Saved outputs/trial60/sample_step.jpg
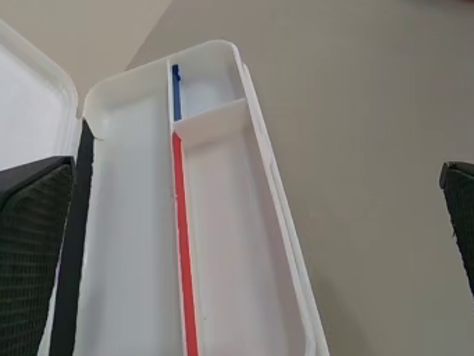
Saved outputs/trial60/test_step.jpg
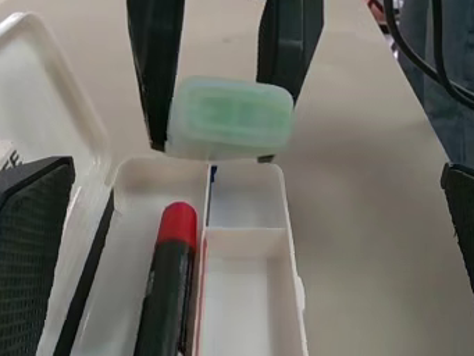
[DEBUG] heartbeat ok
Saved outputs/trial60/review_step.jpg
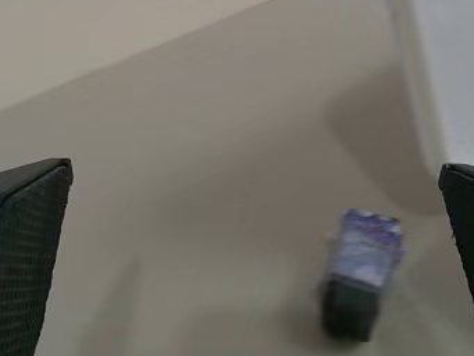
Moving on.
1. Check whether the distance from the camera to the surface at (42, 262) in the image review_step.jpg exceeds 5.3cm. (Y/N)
Y
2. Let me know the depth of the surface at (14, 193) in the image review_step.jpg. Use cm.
7.8cm
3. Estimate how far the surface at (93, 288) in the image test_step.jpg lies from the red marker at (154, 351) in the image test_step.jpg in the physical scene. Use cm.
5.3cm
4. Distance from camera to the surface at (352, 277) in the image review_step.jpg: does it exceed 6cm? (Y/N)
Y
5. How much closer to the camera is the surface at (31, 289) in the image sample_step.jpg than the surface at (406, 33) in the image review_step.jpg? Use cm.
7.1cm
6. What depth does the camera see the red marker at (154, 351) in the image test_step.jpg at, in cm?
18.8cm
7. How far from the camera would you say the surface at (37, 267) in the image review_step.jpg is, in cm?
8.5cm
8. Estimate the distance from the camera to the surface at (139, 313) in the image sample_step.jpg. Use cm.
20.0cm
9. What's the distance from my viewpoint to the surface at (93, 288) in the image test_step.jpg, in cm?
22.9cm
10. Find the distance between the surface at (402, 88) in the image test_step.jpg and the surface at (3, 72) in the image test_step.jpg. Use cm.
29.1cm
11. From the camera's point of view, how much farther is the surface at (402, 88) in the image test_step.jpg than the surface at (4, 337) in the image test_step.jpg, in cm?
33.9cm
